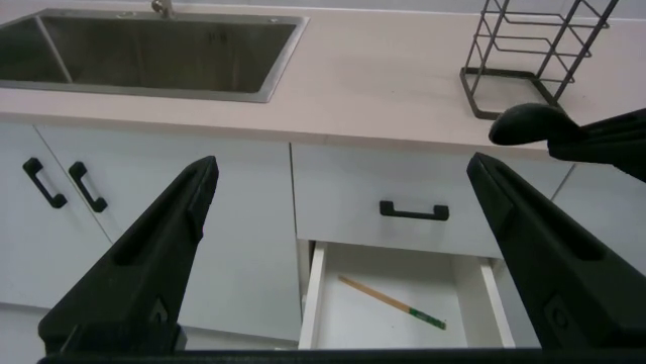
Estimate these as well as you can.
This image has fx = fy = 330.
Q: how far is it the open white drawer at pixel (443,278) to the thin wooden chopstick at pixel (389,301)
[1] 7.5 centimetres [2] 4.1 centimetres [3] 13.7 centimetres
A: [3] 13.7 centimetres
Q: what depth is the thin wooden chopstick at pixel (389,301) at
[1] 68.3 centimetres [2] 43.6 centimetres
A: [1] 68.3 centimetres
Q: How far does the camera sit from the spot at (486,261)?
[1] 192.2 centimetres [2] 107.5 centimetres [3] 33.7 centimetres [4] 60.2 centimetres
A: [4] 60.2 centimetres
Q: Tell which is farther away: the spot at (152,124) or the open white drawer at pixel (443,278).
[1] the open white drawer at pixel (443,278) [2] the spot at (152,124)
A: [1] the open white drawer at pixel (443,278)
Q: What distance is the spot at (274,274) from the camera at?
[1] 297.8 centimetres [2] 65.4 centimetres [3] 139.6 centimetres
A: [2] 65.4 centimetres
